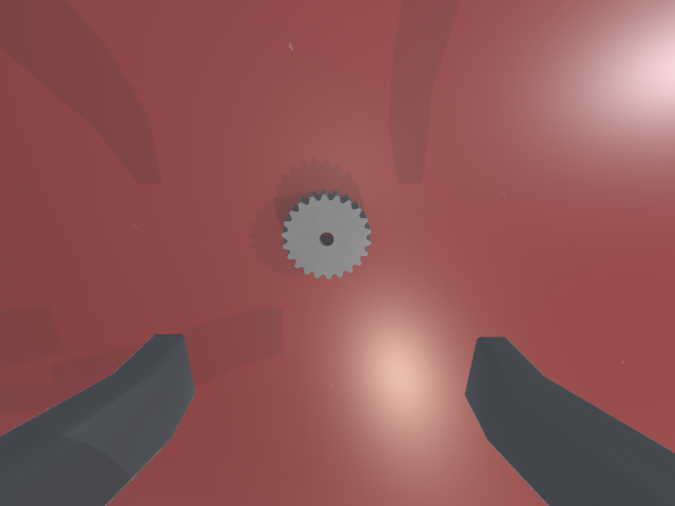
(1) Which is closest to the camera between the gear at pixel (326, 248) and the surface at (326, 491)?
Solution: The gear at pixel (326, 248).
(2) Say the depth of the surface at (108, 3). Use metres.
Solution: 0.103 metres.
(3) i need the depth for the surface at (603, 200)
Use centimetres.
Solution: 13.3 centimetres.
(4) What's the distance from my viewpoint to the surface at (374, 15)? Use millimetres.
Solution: 106 millimetres.
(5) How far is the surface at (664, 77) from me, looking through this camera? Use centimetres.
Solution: 11.5 centimetres.
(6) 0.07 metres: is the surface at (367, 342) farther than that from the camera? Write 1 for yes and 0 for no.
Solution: 1
